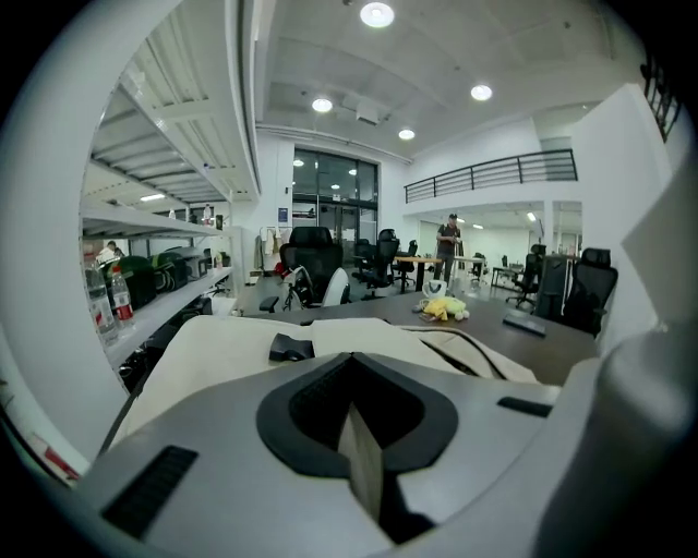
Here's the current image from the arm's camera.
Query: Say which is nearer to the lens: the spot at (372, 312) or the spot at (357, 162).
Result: the spot at (372, 312)
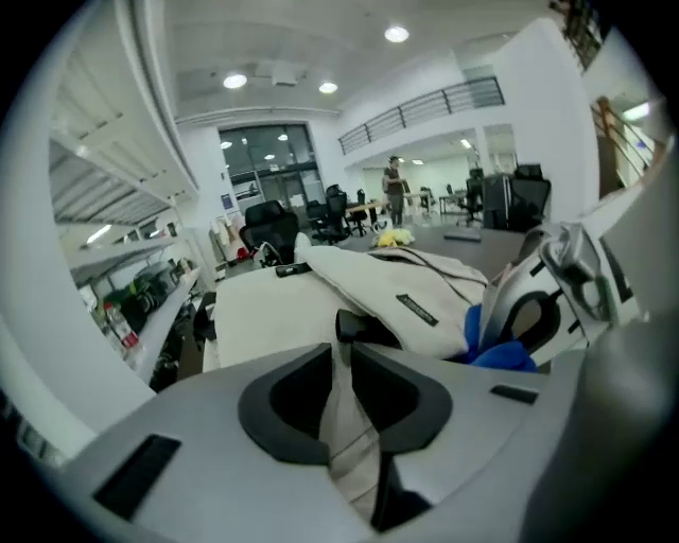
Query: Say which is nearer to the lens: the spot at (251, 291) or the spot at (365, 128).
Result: the spot at (251, 291)
